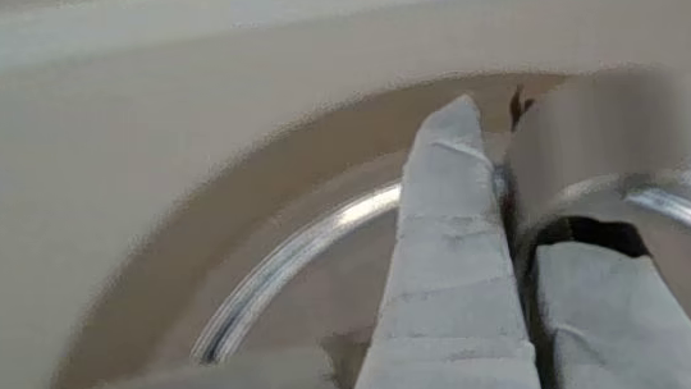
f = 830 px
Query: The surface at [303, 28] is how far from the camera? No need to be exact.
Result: That's 14 in.
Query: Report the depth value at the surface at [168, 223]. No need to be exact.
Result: 12 in.
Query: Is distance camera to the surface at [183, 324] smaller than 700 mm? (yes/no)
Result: Yes.
